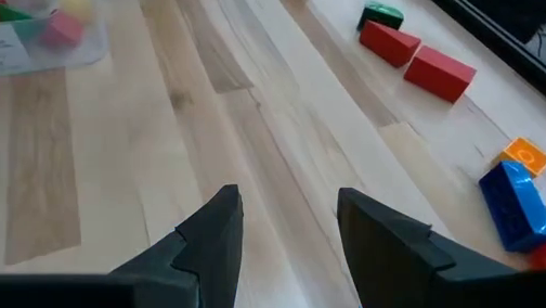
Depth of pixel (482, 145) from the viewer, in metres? Roughly 0.348 metres.
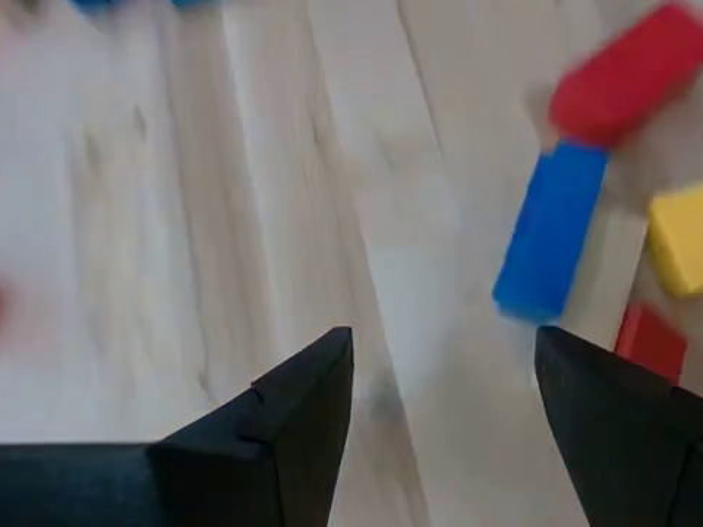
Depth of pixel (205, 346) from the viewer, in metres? Roughly 0.208 metres.
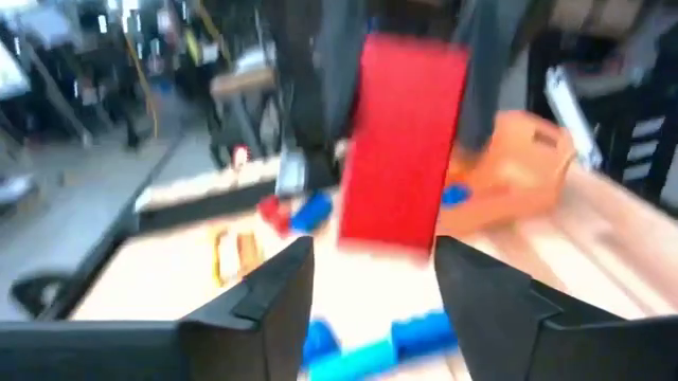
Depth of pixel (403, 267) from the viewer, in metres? Roughly 0.392 metres.
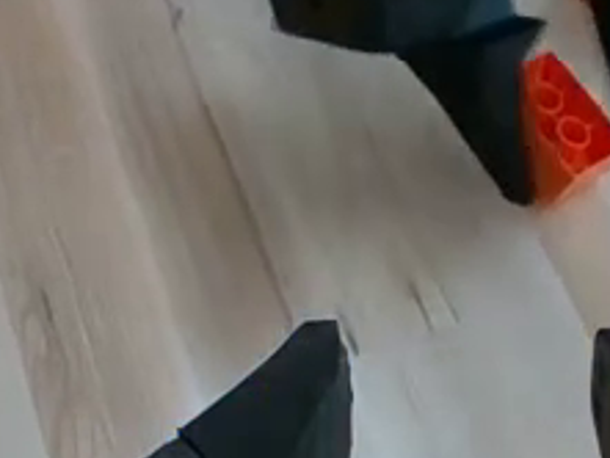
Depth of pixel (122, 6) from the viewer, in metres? Roughly 0.322 metres.
